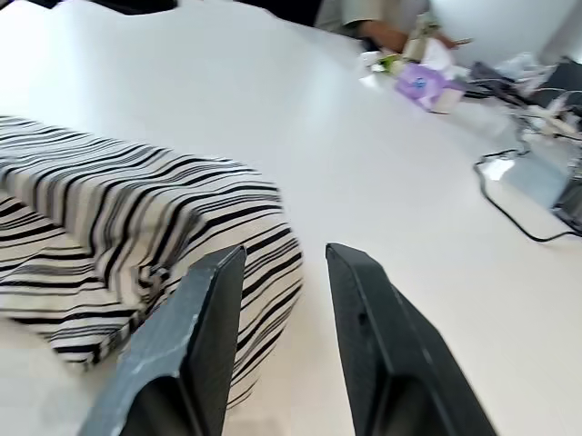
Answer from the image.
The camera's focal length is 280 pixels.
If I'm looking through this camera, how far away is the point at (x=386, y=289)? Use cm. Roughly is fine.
7

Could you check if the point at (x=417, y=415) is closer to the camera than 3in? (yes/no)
Yes

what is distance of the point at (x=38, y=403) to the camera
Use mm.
127

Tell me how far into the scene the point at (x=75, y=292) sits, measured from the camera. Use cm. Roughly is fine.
16

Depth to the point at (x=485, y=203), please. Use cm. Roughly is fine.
42

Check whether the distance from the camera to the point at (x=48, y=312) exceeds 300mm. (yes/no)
No

